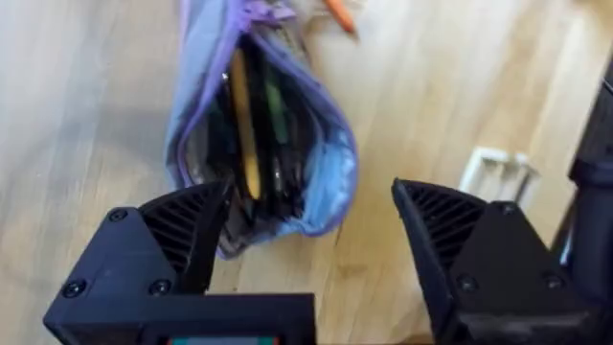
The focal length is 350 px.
How far is the yellowish pen seen at 243,125 from where the picture was taken? I need it in centimeters. Round it. Number only. 26
Is it the case that the bag seen at 196,114 is closer to the camera than the surface at 96,256? True or false? false
Camera distance of the surface at 375,19? I need it in centimeters. Round it. Number only. 33
